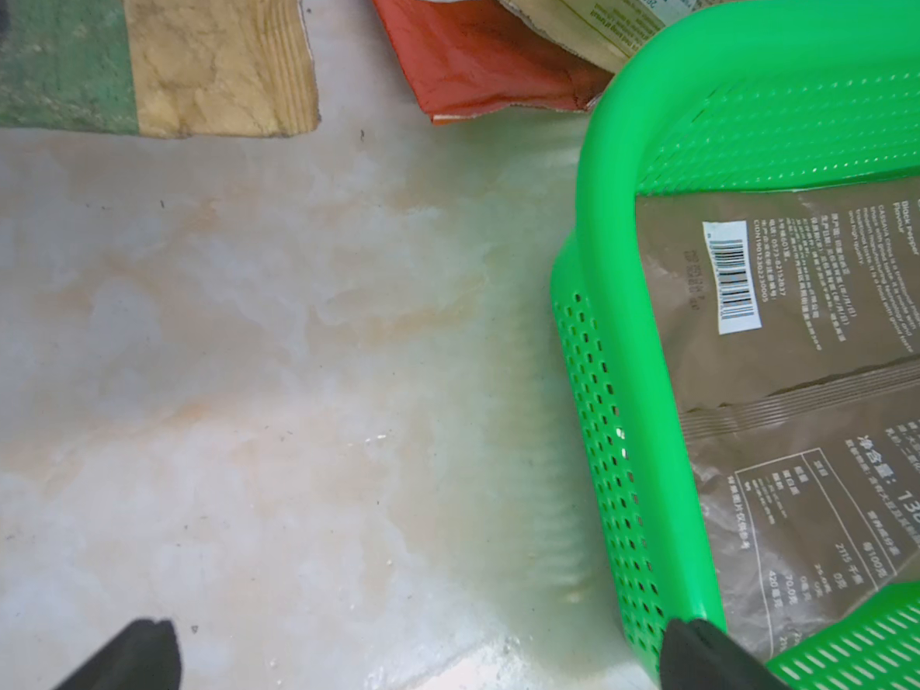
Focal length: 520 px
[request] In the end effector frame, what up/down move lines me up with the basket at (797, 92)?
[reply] 7.7 centimeters up
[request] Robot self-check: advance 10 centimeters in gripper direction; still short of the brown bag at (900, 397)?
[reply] Yes
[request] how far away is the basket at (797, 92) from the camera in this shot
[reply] Approximately 17.9 centimeters
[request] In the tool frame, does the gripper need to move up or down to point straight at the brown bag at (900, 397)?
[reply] Down
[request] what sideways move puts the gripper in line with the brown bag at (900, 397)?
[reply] 23.7 centimeters to the right
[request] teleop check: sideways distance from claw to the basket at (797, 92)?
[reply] 13.6 centimeters to the right
